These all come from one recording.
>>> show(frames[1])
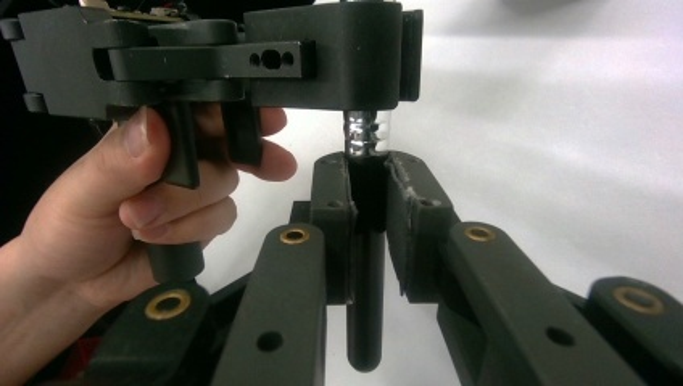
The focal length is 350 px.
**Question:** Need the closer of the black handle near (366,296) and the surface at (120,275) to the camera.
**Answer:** the black handle near (366,296)

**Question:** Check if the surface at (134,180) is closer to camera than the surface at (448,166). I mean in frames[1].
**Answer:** yes

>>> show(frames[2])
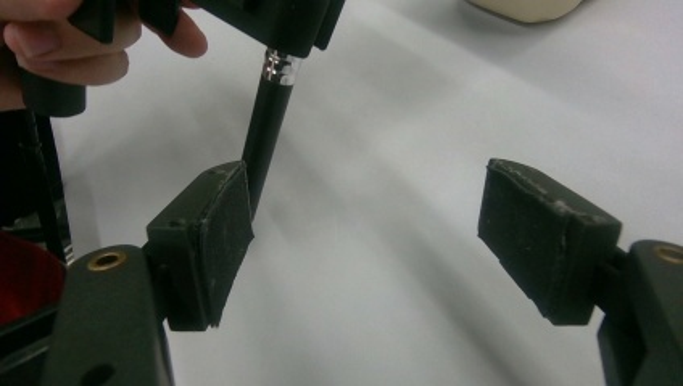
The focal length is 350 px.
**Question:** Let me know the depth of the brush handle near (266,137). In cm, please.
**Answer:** 13.1 cm

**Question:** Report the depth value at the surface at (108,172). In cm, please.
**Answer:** 25.5 cm

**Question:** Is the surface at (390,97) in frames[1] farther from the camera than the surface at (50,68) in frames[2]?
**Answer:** no

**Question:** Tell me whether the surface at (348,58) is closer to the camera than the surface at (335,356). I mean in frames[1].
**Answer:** yes

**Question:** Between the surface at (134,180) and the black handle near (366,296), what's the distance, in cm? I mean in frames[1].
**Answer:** 9.8 cm

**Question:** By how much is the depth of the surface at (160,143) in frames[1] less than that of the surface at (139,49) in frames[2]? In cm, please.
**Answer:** 22.6 cm

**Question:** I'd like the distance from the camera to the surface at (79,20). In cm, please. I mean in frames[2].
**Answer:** 12.0 cm

